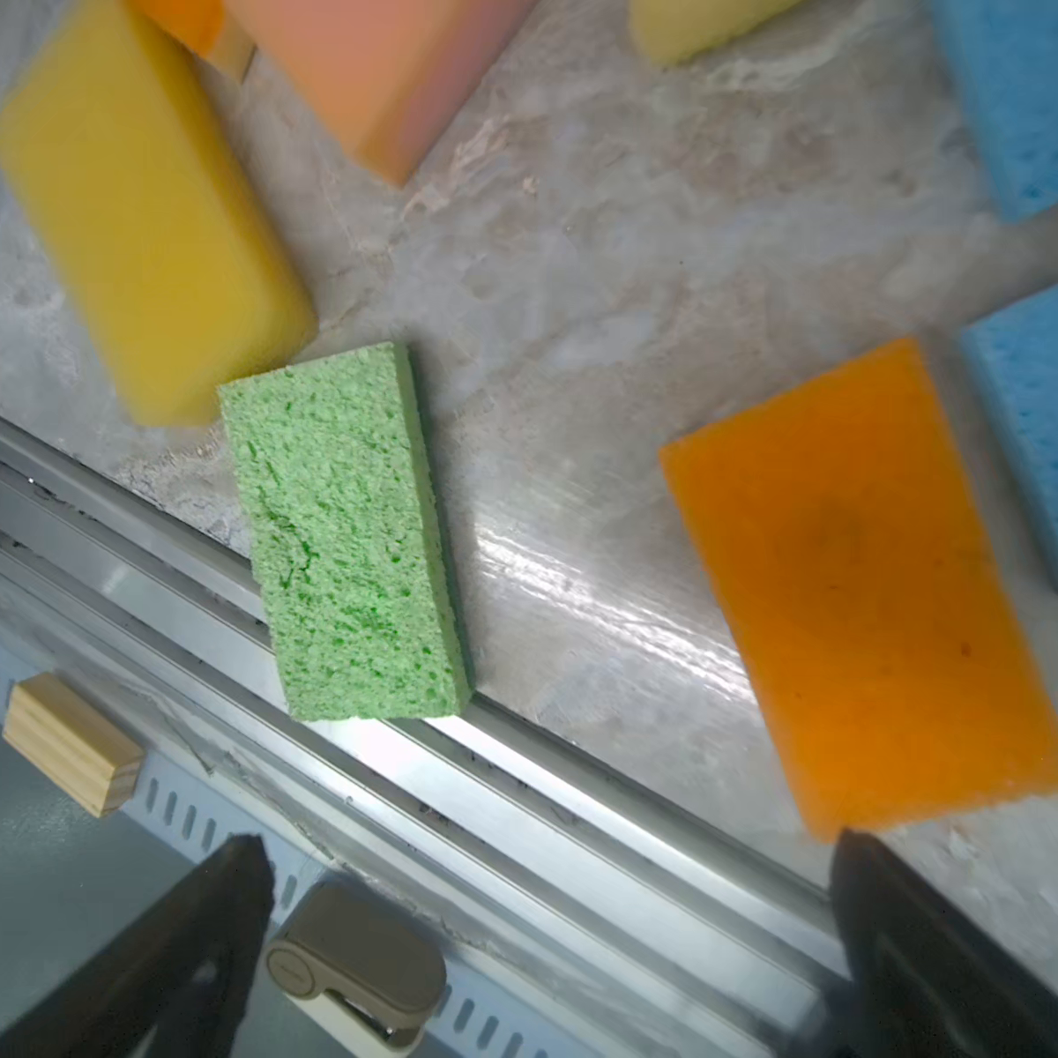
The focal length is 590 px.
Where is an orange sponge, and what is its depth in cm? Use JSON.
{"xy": [820, 490], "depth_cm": 15.4}
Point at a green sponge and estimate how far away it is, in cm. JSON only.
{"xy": [326, 438], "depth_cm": 19.7}
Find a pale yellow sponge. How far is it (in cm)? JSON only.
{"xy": [661, 41], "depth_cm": 14.7}
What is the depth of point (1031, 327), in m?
0.142
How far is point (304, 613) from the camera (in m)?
0.210
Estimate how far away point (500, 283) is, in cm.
19.0
